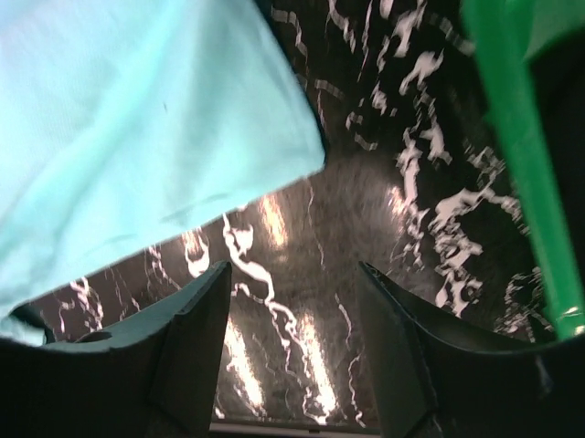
Comparing how far pixel (91, 286) and pixel (163, 133) are from the camera, the nearer is pixel (163, 133).
Comparing how far pixel (454, 59) and pixel (112, 242) are from the camera, the nearer is pixel (454, 59).
From the lens, pixel (254, 175) is about 22.5 centimetres away.
Relative to the camera, pixel (396, 179) sits at a depth of 20.6 centimetres.
The scene depth at pixel (429, 222) is 21.4 centimetres.
Between pixel (163, 133) and pixel (254, 175), the distance is 6.4 centimetres.
